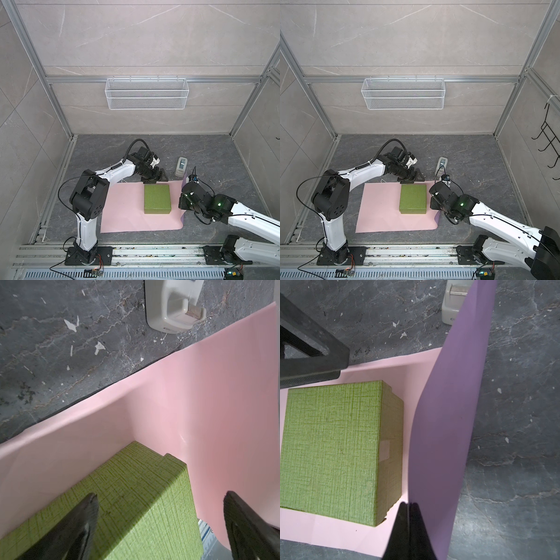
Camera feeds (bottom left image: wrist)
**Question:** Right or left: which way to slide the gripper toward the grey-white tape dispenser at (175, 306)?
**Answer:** Easy: right.

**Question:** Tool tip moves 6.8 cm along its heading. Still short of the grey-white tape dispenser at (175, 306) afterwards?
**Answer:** Yes.

